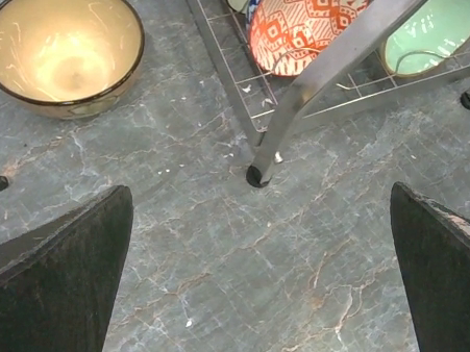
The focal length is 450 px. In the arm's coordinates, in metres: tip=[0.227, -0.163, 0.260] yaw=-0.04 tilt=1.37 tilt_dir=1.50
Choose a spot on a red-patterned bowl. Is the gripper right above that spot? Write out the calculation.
Red-patterned bowl: at (315, 1)
Where the gripper would land: (212, 304)
Offset right in the picture ≈ 0.080 m
Offset up in the picture ≈ 0.267 m
Picture right, in the arm's axes = (cos(yaw), sin(yaw)) = (cos(-0.04), sin(-0.04)) = (0.999, -0.040)
Picture up, in the arm's axes = (-sin(yaw), cos(yaw)) = (0.040, 0.999)
Move = offset right * picture right + offset up * picture up = 0.080 * (0.999, -0.040) + 0.267 * (0.040, 0.999) = (0.091, 0.264) m
Goal = tip + move = (0.227, -0.163) + (0.091, 0.264) = (0.318, 0.101) m
Distance to move = sqrt(0.091^2 + 0.264^2) = 0.279 m
Lined up (within 0.02 m)? 0.279 >= 0.02, so no
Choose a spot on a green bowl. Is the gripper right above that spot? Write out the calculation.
Green bowl: at (435, 32)
Where the gripper would land: (212, 304)
Offset right in the picture ≈ 0.206 m
Offset up in the picture ≈ 0.253 m
Picture right, in the arm's axes = (cos(yaw), sin(yaw)) = (cos(-0.04), sin(-0.04)) = (0.999, -0.040)
Picture up, in the arm's axes = (-sin(yaw), cos(yaw)) = (0.040, 0.999)
Move = offset right * picture right + offset up * picture up = 0.206 * (0.999, -0.040) + 0.253 * (0.040, 0.999) = (0.216, 0.245) m
Goal = tip + move = (0.227, -0.163) + (0.216, 0.245) = (0.443, 0.082) m
Distance to move = sqrt(0.216^2 + 0.245^2) = 0.327 m
Lined up (within 0.02 m)? 0.327 >= 0.02, so no
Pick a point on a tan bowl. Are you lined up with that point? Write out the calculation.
Tan bowl: at (64, 32)
Where the gripper would land: (212, 304)
Offset right in the picture ≈ -0.152 m
Offset up in the picture ≈ 0.230 m
Picture right, in the arm's axes = (cos(yaw), sin(yaw)) = (cos(-0.04), sin(-0.04)) = (0.999, -0.040)
Picture up, in the arm's axes = (-sin(yaw), cos(yaw)) = (0.040, 0.999)
Move = offset right * picture right + offset up * picture up = -0.152 * (0.999, -0.040) + 0.230 * (0.040, 0.999) = (-0.143, 0.236) m
Goal = tip + move = (0.227, -0.163) + (-0.143, 0.236) = (0.084, 0.073) m
Distance to move = sqrt((-0.143)^2 + 0.236^2) = 0.276 m
Lined up (within 0.02 m)? 0.276 >= 0.02, so no
